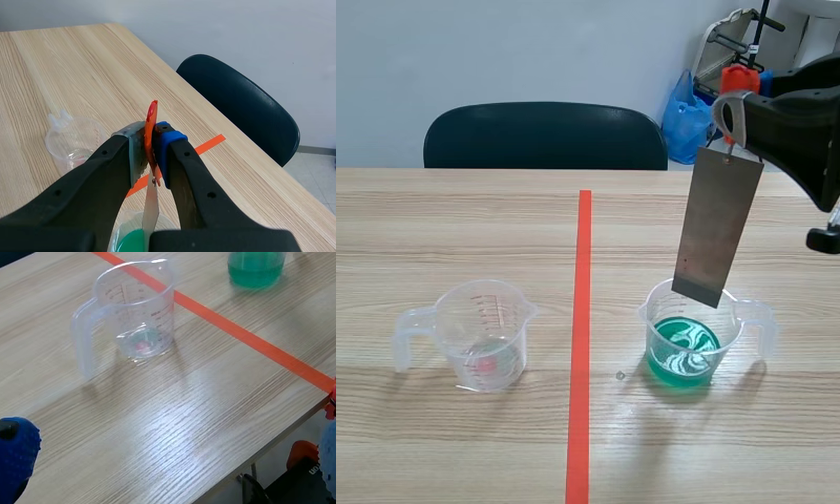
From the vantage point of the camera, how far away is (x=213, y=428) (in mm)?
351

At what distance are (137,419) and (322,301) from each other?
0.955 feet

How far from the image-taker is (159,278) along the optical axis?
42.8cm

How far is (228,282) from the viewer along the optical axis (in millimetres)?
537

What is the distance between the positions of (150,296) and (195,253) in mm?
208

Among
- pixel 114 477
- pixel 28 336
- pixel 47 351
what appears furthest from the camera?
pixel 28 336

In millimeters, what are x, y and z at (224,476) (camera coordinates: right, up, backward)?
(51, -88, -312)

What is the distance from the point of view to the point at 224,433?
34.6cm

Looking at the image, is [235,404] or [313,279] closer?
[235,404]

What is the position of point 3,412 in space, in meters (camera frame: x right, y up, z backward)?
(-0.191, -0.040, -0.400)

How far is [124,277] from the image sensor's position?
17.20 inches

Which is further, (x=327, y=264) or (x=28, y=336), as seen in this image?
(x=327, y=264)

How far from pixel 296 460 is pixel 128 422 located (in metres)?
0.34

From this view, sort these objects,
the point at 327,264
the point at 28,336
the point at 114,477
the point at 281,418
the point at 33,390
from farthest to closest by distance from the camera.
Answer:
the point at 327,264, the point at 28,336, the point at 33,390, the point at 281,418, the point at 114,477

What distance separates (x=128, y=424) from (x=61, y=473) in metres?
0.08

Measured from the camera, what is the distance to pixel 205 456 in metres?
0.33

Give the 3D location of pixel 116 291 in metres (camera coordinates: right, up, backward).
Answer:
(-0.063, 0.103, -0.441)

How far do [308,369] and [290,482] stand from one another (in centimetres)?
22.2

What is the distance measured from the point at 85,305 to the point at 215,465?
0.21 meters

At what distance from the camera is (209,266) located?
577 millimetres

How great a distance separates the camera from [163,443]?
13.58 inches

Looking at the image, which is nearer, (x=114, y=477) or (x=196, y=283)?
(x=114, y=477)

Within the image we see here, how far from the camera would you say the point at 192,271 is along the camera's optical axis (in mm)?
574
